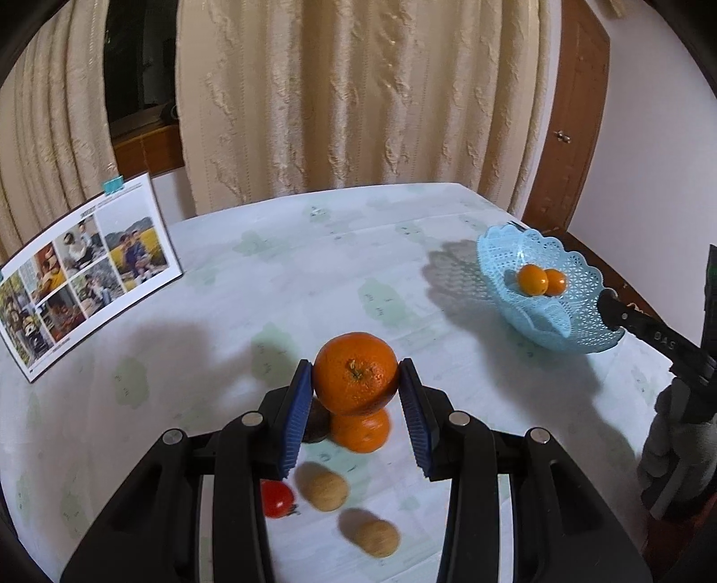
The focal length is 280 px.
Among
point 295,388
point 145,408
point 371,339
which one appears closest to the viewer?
point 295,388

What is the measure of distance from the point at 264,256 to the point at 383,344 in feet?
0.867

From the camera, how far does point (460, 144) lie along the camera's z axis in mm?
758

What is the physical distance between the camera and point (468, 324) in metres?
0.271

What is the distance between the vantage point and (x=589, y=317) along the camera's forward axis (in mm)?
261

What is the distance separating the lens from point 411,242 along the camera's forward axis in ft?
1.243

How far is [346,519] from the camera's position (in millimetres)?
137

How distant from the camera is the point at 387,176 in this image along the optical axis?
682 millimetres

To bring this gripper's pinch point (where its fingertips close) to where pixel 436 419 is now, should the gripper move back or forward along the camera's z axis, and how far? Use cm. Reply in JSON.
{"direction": "back", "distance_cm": 5.1}

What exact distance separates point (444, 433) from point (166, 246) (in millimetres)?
348

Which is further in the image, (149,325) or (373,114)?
(373,114)

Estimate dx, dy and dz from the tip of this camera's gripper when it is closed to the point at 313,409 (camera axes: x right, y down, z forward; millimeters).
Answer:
(-28, 42, 45)

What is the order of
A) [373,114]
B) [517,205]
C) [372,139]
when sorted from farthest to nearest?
1. [517,205]
2. [372,139]
3. [373,114]

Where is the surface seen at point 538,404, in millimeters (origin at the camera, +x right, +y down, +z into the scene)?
(169, 100, 200)

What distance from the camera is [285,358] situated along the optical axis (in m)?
0.232

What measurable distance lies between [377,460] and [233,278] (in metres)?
0.251

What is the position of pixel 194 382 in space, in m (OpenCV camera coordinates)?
(-0.141, 0.075, 0.204)

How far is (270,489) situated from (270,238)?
0.315 metres

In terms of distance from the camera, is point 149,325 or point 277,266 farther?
point 277,266

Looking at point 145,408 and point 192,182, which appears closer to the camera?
point 145,408

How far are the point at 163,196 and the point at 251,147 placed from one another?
268 mm

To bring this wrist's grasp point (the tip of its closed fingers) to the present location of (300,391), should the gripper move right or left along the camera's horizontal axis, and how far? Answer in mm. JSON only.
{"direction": "left", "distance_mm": 20}

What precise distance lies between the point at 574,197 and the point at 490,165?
5.234 feet

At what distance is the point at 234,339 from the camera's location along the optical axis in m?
0.242

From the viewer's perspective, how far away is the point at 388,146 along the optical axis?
62.6cm

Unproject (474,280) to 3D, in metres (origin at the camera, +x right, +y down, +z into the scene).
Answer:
(0.150, -0.019, 0.326)

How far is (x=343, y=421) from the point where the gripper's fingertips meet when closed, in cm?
5.4
